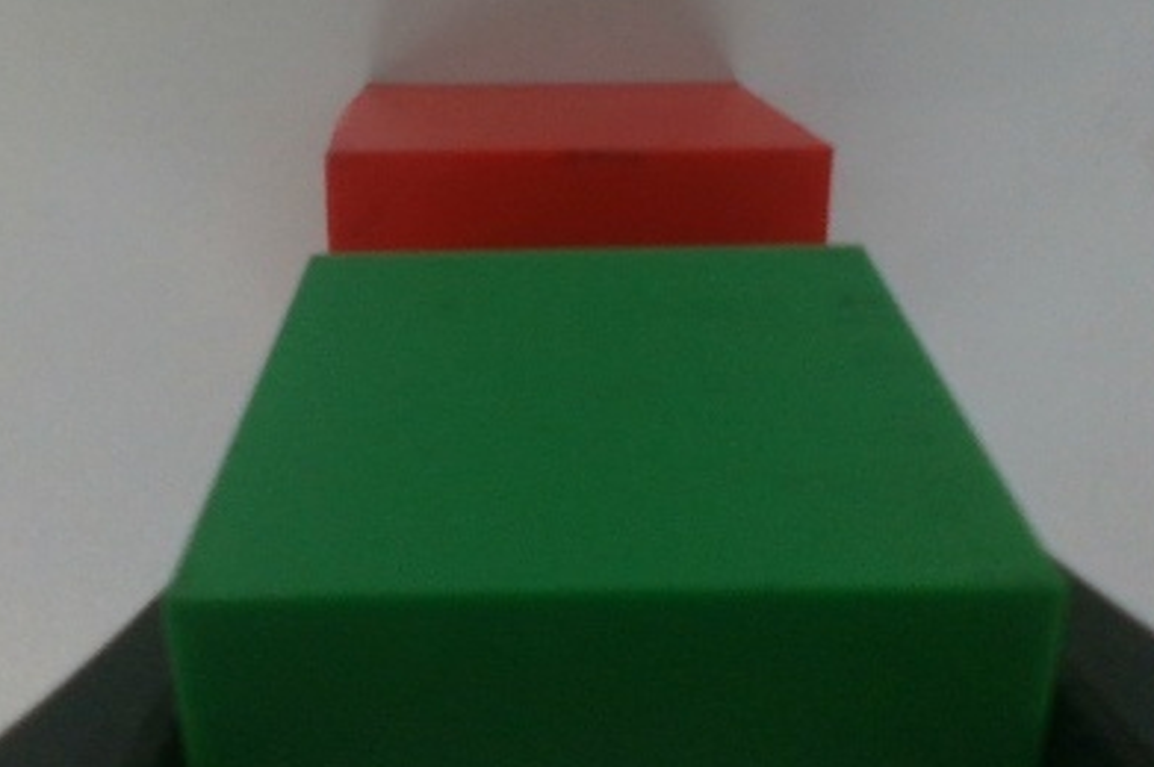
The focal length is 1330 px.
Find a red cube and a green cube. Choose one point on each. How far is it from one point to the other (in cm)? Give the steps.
Red cube: pixel (473, 166), depth ≈ 13.2 cm
Green cube: pixel (612, 559), depth ≈ 8.1 cm
Offset across the image ≈ 3.0 cm
Depth offset = 13.2 − 8.1 = 5.1 cm
Total distance = √(offset across the image² + depth offset²) = √(3.0² + 5.1²) = 5.9 cm
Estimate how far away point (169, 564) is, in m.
0.190
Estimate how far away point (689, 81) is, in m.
0.174
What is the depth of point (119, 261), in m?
0.178
